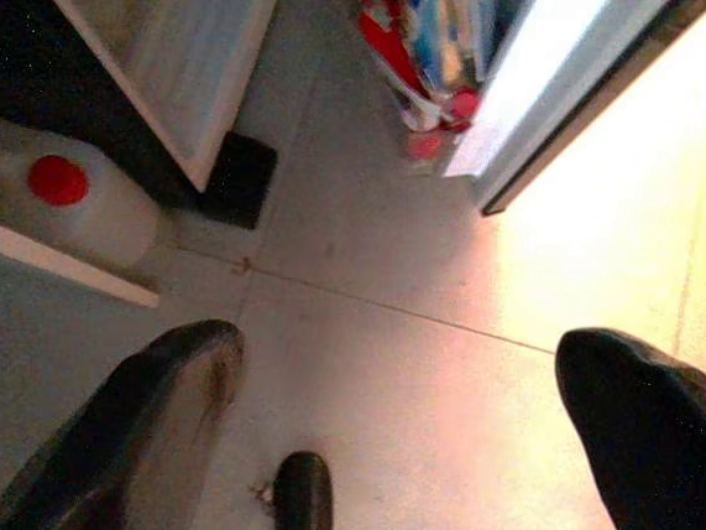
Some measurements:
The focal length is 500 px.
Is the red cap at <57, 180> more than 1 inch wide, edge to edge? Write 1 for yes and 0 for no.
1
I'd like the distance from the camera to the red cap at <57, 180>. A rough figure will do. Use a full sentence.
The camera is separated from the red cap at <57, 180> by 43 centimetres.
